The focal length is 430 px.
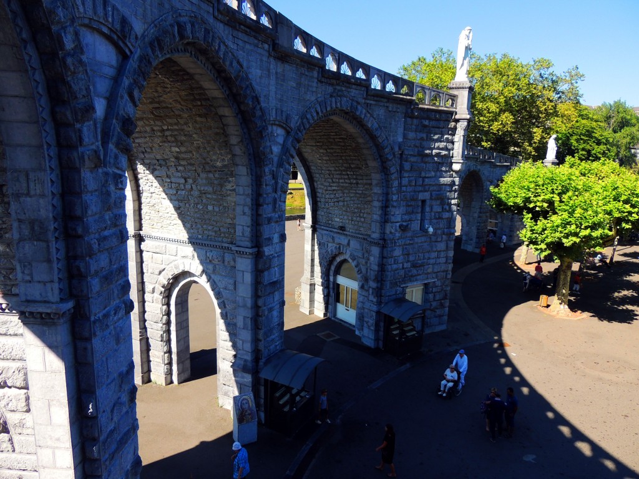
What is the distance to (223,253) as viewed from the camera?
10.9 metres

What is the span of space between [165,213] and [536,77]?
3365cm

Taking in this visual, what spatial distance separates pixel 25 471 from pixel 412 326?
39.0 feet

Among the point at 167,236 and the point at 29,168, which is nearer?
the point at 29,168

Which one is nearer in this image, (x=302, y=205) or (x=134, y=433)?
(x=134, y=433)

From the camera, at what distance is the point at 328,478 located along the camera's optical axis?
367 inches

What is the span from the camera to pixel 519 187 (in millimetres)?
18641

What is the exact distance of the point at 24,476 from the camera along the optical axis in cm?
630

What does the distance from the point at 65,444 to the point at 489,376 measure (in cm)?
1213

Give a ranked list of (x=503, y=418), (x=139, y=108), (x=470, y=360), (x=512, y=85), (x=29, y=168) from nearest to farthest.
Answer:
(x=29, y=168) < (x=139, y=108) < (x=503, y=418) < (x=470, y=360) < (x=512, y=85)

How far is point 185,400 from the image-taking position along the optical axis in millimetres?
11961

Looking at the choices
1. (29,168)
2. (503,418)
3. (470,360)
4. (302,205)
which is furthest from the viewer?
(302,205)

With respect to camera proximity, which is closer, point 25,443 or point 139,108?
point 25,443

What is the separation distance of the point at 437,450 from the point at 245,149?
848cm

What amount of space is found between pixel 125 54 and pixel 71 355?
4202 mm

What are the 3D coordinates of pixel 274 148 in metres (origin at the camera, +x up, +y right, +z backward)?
(2.20, -1.09, -10.32)

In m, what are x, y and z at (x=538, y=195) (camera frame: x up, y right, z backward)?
(1.84, 9.17, -17.83)

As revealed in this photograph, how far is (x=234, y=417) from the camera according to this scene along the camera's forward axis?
33.6 feet

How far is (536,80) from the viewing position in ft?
113

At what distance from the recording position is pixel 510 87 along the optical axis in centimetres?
3194

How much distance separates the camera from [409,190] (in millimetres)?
15211

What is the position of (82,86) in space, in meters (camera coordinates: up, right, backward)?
(1.86, -2.88, -5.18)

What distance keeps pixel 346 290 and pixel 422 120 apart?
287 inches
